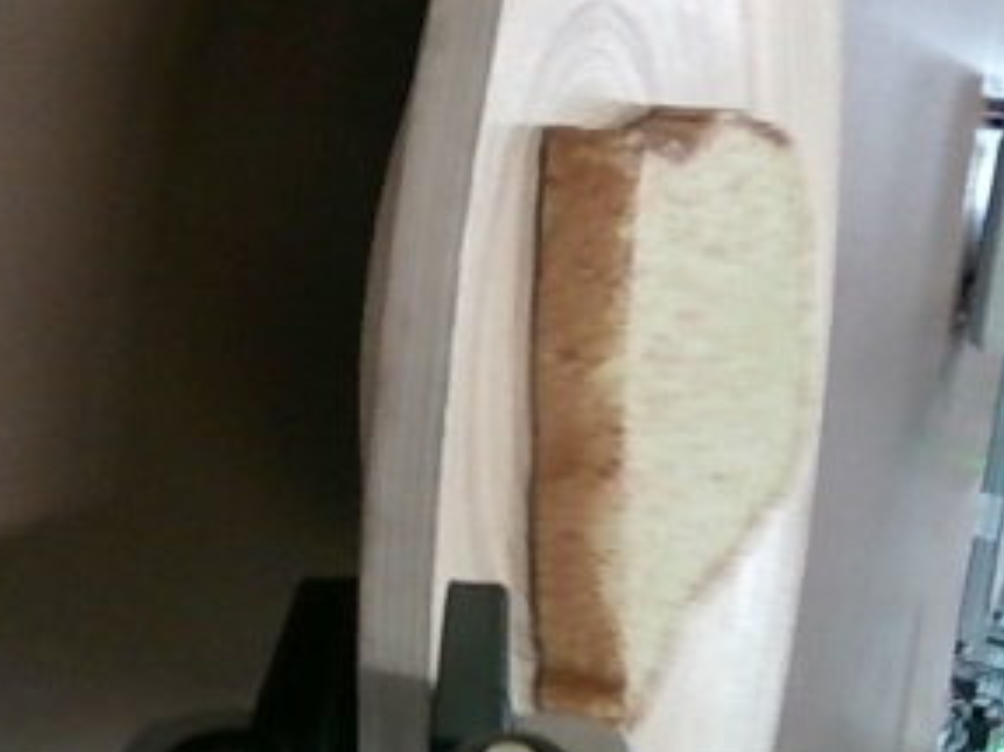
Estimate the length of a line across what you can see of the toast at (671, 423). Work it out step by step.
True span ≈ 11.6 cm
Edges: (667, 670), (678, 114)
Apparent span = √((678 - 667)² + (670 - 114)²) = 556 px
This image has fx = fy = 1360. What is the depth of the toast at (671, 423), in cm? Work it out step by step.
Depth = focal length · true span / apparent span = 1360 · 11.6 / 556 = 28.4 cm
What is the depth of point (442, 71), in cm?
14.3
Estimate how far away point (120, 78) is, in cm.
18.3
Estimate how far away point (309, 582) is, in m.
0.16
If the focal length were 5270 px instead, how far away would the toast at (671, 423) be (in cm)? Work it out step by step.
Depth = focal length · true span / apparent span = 5270 · 11.6 / 556 = 109.9 cm
